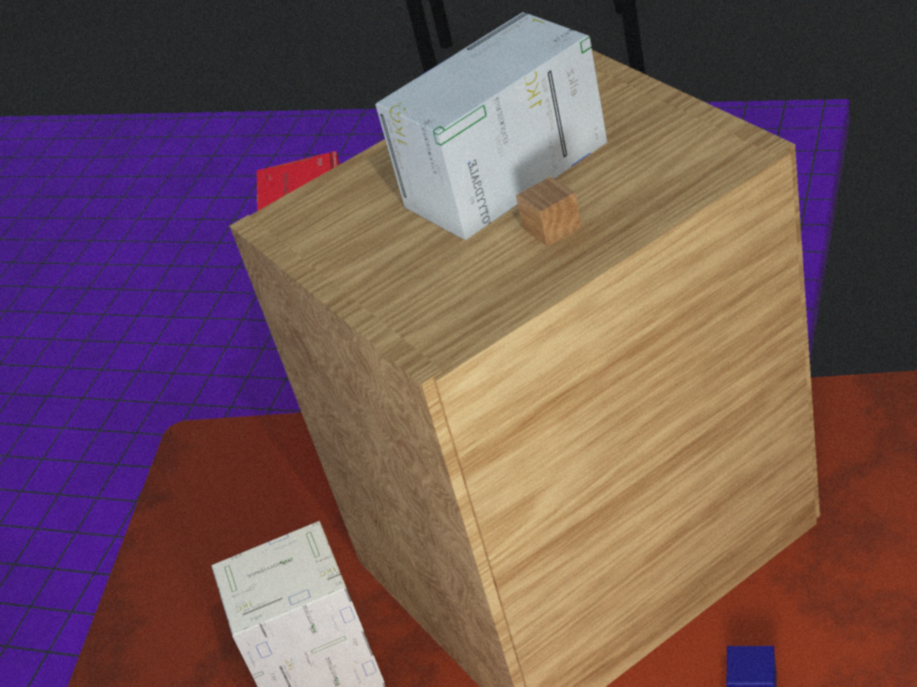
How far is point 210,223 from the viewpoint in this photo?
1530 mm

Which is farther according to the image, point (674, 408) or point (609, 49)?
point (609, 49)

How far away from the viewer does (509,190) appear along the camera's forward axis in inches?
33.51

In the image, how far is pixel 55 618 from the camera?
1144 mm

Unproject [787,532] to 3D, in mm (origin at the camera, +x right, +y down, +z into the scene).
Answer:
(237, 137, 1035)

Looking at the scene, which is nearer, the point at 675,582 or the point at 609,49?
the point at 675,582

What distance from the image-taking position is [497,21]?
3.121 meters

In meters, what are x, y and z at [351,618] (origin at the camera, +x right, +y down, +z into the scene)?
(-0.070, 0.181, 0.943)

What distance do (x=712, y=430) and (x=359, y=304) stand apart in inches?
10.07

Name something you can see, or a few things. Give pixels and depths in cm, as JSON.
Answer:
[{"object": "block", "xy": [750, 666], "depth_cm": 93.7}, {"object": "box", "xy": [493, 122], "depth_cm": 82.0}]

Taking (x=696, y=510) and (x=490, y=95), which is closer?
(x=490, y=95)

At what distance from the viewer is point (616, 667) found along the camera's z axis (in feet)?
3.225

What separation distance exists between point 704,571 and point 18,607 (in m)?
0.555

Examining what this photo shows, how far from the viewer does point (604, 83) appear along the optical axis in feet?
3.095

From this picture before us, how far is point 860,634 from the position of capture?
3.197ft

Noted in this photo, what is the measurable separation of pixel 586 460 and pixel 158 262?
2.491ft

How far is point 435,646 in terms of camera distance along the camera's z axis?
3.418 ft

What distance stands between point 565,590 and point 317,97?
7.409 ft
